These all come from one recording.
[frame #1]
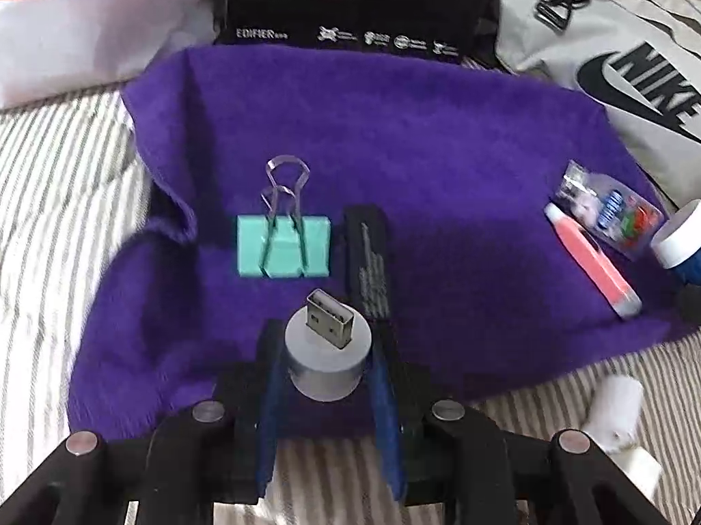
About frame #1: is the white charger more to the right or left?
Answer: Right.
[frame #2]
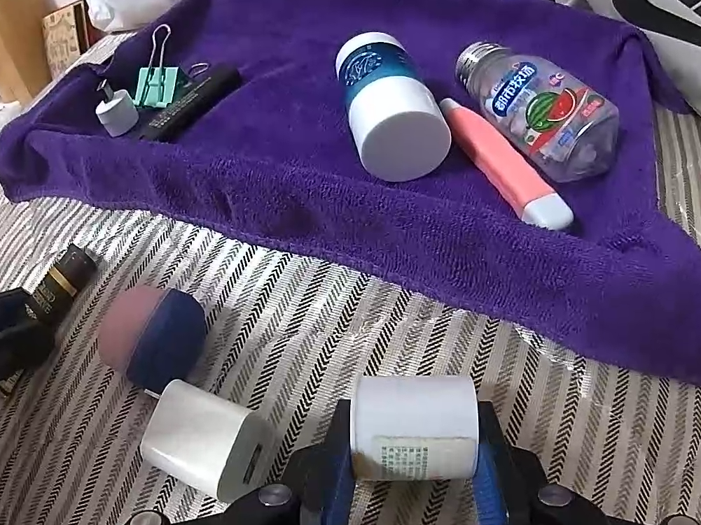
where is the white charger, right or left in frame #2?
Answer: Left.
